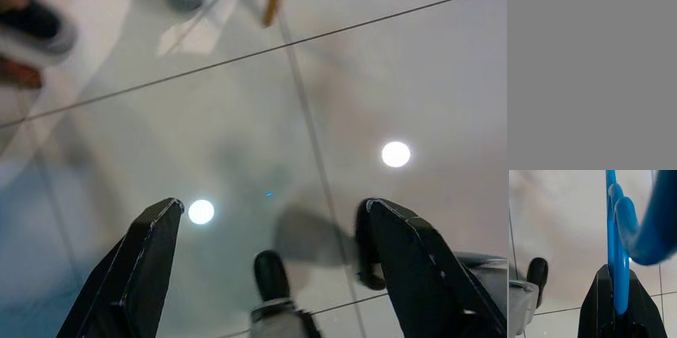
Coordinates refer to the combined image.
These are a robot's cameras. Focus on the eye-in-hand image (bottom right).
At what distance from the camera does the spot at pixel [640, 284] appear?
8.2 cm
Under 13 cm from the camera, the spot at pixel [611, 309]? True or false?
true
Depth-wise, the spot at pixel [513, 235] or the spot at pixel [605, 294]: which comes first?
the spot at pixel [605, 294]
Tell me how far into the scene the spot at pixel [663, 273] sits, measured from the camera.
78.7 cm
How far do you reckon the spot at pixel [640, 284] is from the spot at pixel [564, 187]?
67.4 cm
